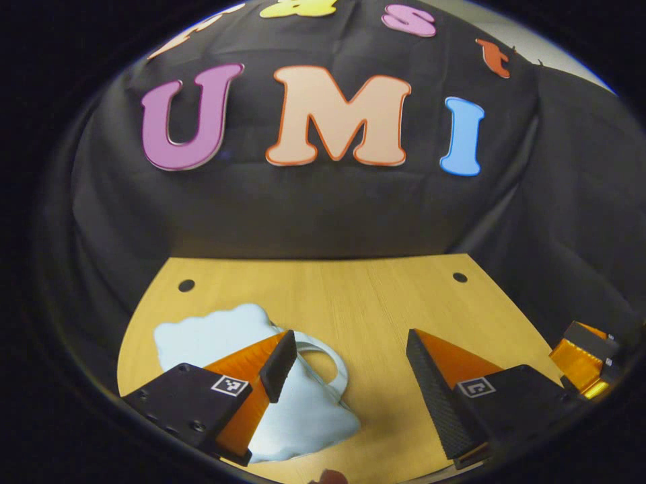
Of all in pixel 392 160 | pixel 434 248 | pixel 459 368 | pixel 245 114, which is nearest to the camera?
pixel 459 368

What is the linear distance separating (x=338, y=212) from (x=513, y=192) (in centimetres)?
72.4

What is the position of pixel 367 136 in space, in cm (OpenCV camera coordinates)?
(10.2, -30.3, 47.2)

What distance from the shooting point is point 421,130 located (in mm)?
473

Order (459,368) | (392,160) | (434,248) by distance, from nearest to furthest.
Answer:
(459,368) → (392,160) → (434,248)

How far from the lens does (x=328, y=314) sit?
1.521ft

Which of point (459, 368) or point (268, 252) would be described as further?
point (268, 252)

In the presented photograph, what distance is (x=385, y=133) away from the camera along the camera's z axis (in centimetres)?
47.2

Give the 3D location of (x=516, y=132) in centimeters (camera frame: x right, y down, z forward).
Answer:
(70.4, -49.5, 45.5)

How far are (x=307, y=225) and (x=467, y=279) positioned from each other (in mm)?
534

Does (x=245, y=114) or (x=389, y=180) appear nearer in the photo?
(x=245, y=114)

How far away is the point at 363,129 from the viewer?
0.461 metres

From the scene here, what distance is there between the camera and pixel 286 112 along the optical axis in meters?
0.418

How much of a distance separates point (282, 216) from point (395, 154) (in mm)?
356

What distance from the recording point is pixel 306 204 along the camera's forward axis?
56.5cm

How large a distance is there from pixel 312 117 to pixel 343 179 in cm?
20.3

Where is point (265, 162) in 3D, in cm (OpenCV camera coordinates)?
(-14.8, -22.1, 48.8)

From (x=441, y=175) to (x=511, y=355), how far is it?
589 mm

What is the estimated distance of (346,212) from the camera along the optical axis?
0.591 m

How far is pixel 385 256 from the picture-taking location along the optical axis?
0.688 metres

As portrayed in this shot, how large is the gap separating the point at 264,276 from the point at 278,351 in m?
0.480

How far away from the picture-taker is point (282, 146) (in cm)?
46.3

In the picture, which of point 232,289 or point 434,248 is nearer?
point 232,289
